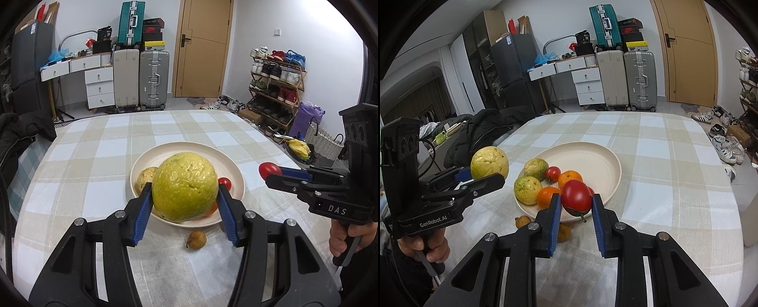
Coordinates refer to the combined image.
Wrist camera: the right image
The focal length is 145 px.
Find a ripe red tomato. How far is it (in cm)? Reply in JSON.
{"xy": [576, 196], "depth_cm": 11.5}
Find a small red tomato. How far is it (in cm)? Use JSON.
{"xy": [552, 173], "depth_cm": 27.0}
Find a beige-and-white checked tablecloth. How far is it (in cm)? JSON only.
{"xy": [663, 165], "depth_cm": 25.3}
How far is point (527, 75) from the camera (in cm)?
208.8
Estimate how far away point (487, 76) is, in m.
2.333
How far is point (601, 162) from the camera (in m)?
0.293
